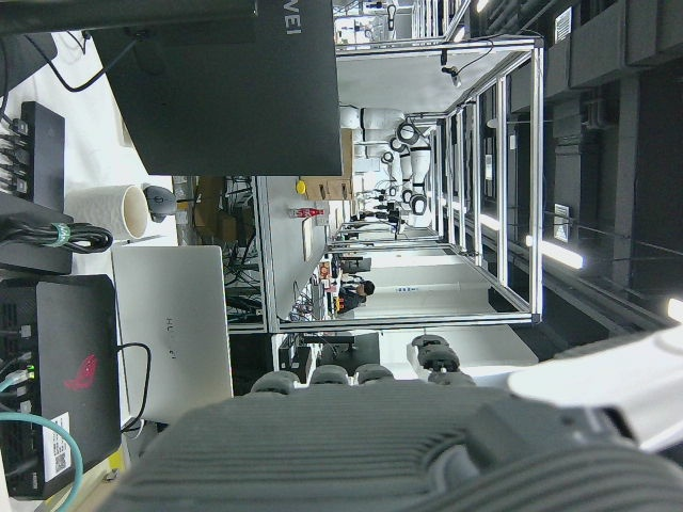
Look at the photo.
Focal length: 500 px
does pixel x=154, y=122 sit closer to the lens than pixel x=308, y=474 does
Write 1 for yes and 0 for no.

0

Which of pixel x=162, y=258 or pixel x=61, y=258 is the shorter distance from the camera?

pixel x=61, y=258

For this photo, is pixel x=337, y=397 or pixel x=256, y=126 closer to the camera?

pixel x=337, y=397

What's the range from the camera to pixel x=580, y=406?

approximately 9.0 cm

